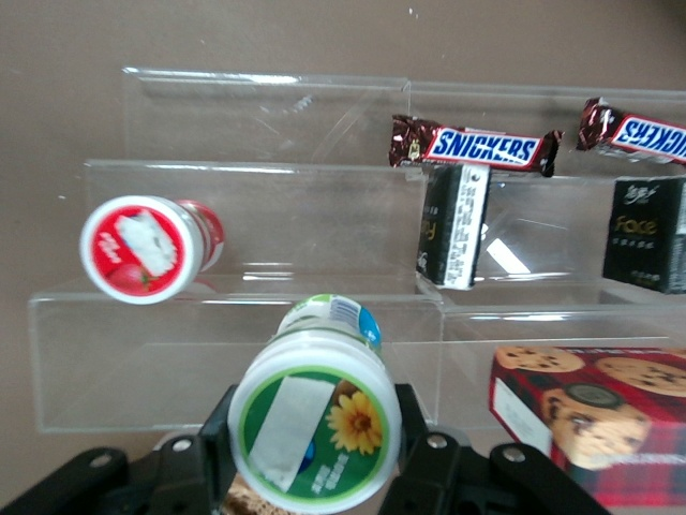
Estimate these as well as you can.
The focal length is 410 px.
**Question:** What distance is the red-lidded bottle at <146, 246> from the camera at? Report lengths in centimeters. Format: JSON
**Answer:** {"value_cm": 20.2}

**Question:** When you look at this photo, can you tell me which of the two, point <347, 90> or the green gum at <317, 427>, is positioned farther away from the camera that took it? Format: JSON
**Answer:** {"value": "point <347, 90>"}

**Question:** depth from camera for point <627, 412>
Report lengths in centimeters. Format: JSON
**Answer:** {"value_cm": 17.3}

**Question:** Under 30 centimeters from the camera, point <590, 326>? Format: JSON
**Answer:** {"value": true}

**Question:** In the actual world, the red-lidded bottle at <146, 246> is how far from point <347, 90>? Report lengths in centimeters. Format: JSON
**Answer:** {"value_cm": 23.9}

